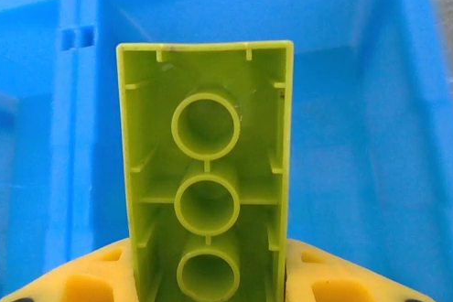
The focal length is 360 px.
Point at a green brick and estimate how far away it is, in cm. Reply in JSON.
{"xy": [206, 107], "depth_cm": 7.8}
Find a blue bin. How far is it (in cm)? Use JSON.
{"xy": [23, 174], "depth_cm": 29.2}
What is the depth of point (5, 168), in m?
0.289
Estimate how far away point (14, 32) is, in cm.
20.7
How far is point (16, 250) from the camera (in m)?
0.278
